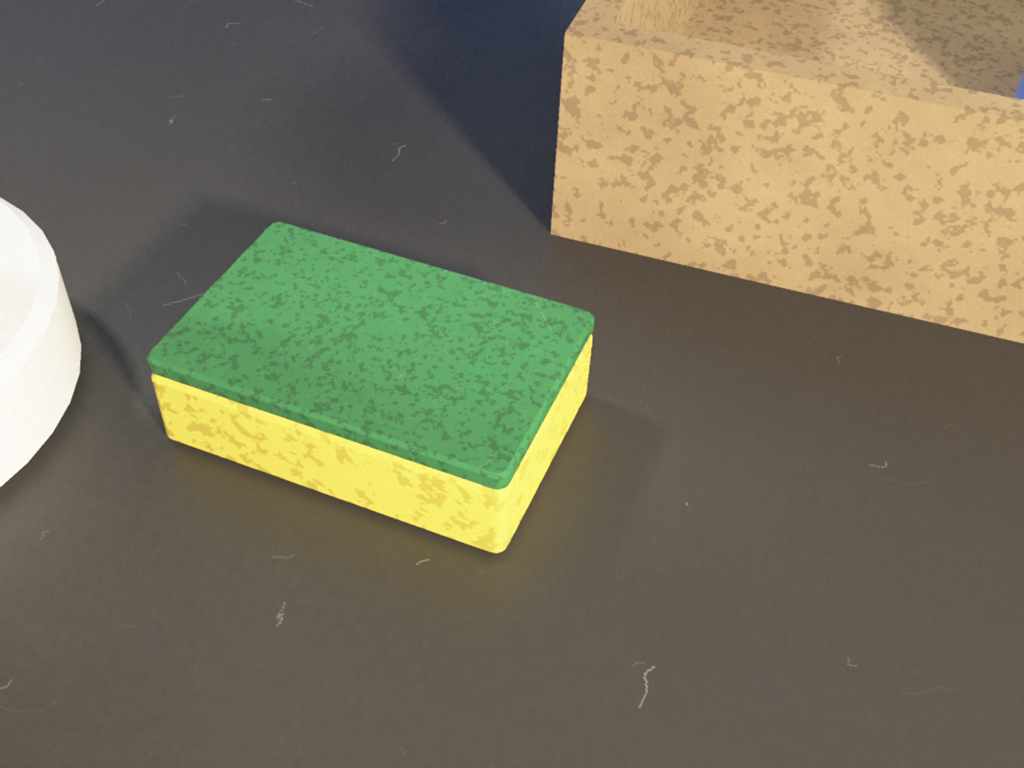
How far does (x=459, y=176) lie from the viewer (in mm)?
414

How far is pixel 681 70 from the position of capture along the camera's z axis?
1.097 ft

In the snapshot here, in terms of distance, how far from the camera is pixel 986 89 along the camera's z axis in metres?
0.466

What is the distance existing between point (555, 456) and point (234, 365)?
3.60 inches

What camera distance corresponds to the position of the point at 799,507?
308 mm

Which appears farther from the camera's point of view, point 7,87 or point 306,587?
point 7,87

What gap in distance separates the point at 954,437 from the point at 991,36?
0.836ft

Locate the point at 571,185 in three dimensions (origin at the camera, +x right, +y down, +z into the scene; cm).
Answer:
(2.0, -6.6, 37.5)

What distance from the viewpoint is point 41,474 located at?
307mm

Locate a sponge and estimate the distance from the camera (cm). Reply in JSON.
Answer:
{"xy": [377, 381], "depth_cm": 29.1}

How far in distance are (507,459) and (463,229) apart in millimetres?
139

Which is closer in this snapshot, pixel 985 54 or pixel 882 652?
pixel 882 652

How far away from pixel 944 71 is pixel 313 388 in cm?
32.7

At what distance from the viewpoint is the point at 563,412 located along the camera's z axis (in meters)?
0.310

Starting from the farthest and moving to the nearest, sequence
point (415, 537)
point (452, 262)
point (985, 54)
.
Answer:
point (985, 54) > point (452, 262) > point (415, 537)

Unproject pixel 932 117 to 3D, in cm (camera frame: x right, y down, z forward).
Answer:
(11.9, -7.5, 31.9)

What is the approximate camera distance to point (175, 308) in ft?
1.172

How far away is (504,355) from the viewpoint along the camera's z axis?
300mm
